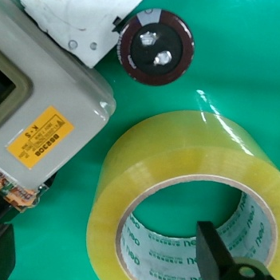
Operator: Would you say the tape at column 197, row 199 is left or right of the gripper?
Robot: right
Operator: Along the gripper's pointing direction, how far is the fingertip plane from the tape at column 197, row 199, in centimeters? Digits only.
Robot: 3.8
